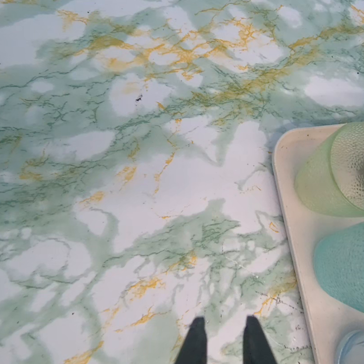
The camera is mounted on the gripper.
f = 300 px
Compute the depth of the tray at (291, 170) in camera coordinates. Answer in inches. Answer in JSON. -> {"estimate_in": 11.7}
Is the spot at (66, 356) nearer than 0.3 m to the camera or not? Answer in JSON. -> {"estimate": true}
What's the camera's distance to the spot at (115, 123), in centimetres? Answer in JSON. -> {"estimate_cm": 29.2}
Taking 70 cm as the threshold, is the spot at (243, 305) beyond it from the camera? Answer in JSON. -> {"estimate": false}
